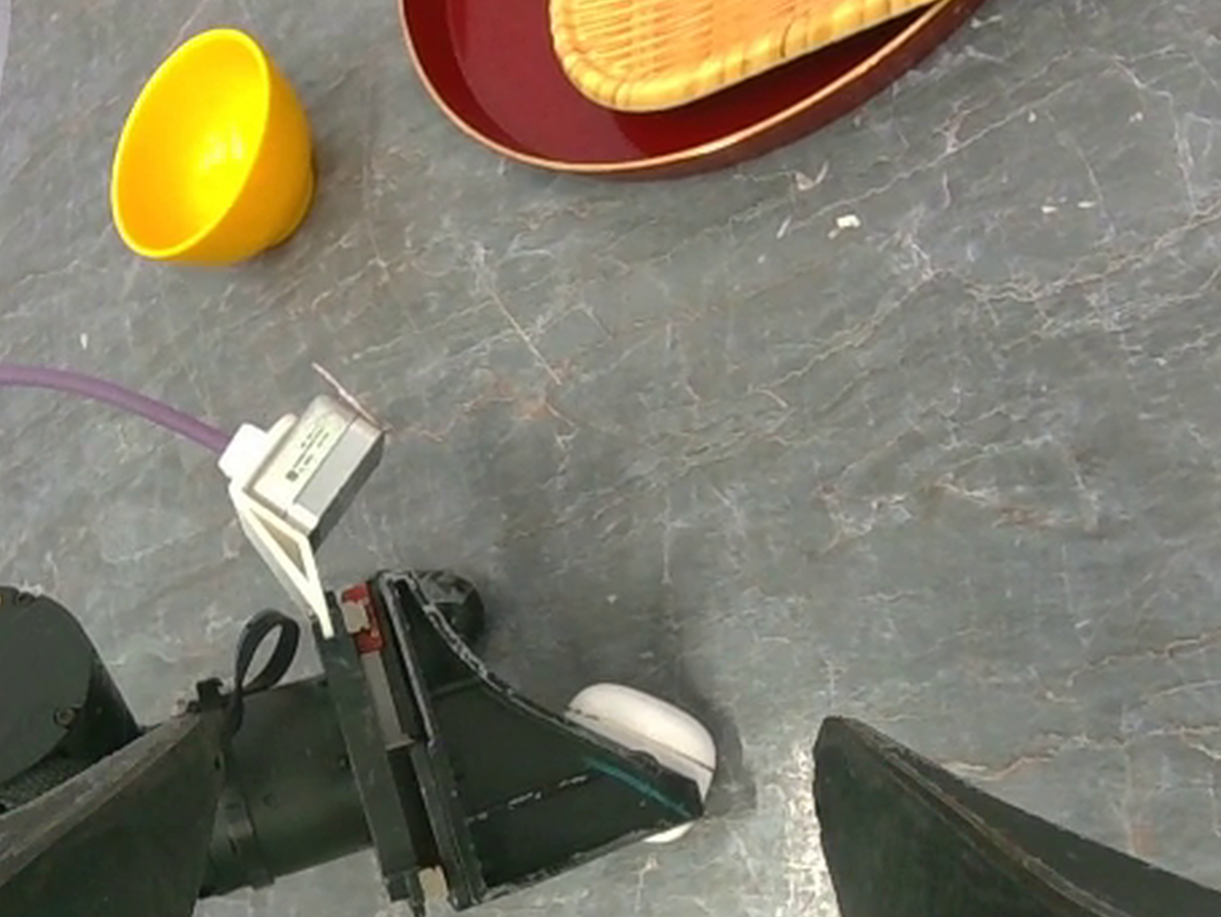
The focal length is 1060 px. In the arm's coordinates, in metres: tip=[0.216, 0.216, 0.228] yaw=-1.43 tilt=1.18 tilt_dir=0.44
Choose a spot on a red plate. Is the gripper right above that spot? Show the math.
Red plate: pixel (474, 4)
Spot straight below the gripper: (918, 787)
Gap right in the image ≈ -0.161 m
Gap up in the image ≈ 0.353 m
Image right, in the arm's axes = (cos(yaw), sin(yaw)) = (cos(-1.43), sin(-1.43)) = (0.140, -0.990)
Image up, in the arm's axes = (-sin(yaw), cos(yaw)) = (0.990, 0.140)
Move = gap right * image right + gap up * image up = -0.161 * (0.140, -0.990) + 0.353 * (0.990, 0.140) = (0.327, 0.209) m
New position = tip + move = (0.216, 0.216) + (0.327, 0.209) = (0.543, 0.425) m
Length of the move = sqrt(0.327^2 + 0.209^2) = 0.388 m
Lined up (within 0.02 m)? 0.388 >= 0.02, so no
